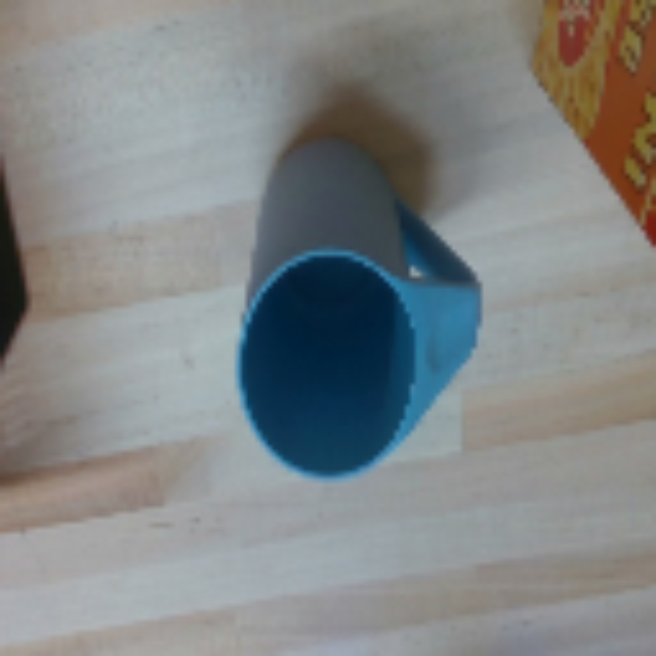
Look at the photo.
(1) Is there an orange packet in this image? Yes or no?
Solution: yes
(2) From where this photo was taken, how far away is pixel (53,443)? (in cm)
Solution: 43 centimeters
